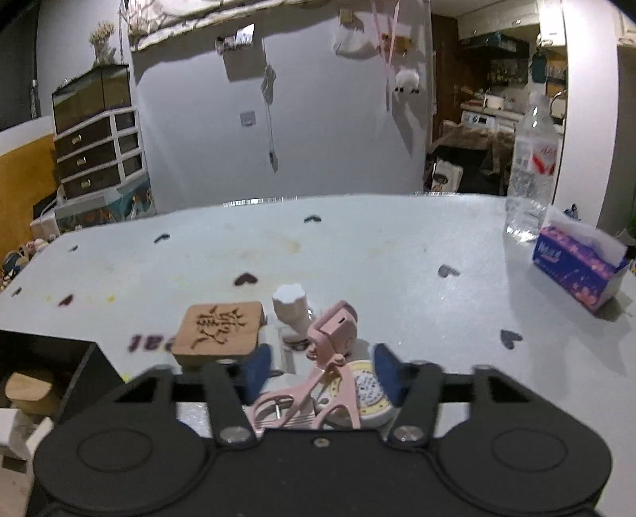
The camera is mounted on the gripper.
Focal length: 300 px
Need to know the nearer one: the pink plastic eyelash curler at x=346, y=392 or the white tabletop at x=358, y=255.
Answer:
The pink plastic eyelash curler.
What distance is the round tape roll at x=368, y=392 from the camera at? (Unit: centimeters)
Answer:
~18.3 cm.
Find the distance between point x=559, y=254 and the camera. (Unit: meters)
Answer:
~0.274 m.
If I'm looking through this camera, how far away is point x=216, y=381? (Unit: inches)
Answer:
~3.1 in.
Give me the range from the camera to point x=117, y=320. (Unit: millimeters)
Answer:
~276 mm.
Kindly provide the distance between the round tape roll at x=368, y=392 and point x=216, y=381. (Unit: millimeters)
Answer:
~130 mm.
